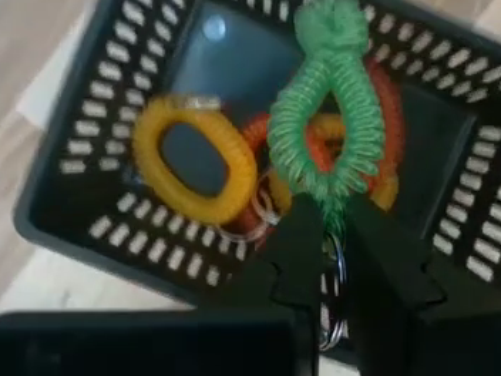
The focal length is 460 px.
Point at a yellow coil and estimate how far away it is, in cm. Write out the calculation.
Position in the image: (211, 210)
Endpoints: (145, 110), (242, 206)
Span in the image = √((242 - 145)² + (206 - 110)²) = 136 px
Real span ≈ 5.4 cm
Depth = focal length · real span / span in the image = 460 · 5.4 / 136 = 18.3 cm
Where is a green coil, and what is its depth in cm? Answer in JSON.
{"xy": [332, 23], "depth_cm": 13.5}
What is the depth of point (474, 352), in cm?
4.2
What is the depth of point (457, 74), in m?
0.168
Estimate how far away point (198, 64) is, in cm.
19.3
